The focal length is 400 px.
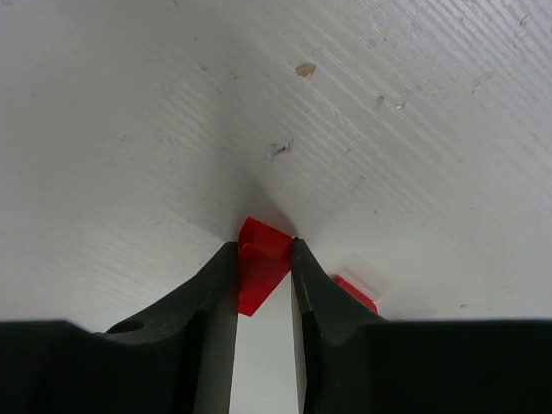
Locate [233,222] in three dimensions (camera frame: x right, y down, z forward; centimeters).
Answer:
(-1.6, 0.6, 14.6)

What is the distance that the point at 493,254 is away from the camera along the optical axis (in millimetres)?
153

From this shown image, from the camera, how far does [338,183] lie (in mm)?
135

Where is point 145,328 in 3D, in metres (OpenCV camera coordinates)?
(-0.024, 0.022, 0.072)

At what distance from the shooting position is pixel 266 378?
204 mm

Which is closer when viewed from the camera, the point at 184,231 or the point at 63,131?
the point at 63,131

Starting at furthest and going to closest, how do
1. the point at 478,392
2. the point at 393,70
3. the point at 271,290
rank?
the point at 271,290 > the point at 393,70 > the point at 478,392

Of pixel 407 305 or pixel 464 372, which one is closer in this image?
pixel 464 372

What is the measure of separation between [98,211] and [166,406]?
9.9 cm

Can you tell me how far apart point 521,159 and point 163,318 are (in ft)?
0.398

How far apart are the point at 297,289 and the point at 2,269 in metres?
0.131

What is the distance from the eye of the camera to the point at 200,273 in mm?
109

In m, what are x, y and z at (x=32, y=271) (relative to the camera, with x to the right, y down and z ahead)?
(-0.100, 0.027, 0.163)

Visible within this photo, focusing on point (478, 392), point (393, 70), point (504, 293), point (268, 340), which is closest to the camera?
point (478, 392)

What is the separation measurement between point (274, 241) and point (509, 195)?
84 mm

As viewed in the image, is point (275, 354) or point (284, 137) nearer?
point (284, 137)

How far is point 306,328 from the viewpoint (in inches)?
3.01

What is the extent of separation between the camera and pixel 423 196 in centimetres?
13.8

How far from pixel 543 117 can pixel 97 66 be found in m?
0.136

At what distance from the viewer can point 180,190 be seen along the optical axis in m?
0.138

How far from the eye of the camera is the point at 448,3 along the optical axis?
0.335 ft

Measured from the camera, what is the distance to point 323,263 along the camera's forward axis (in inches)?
6.19
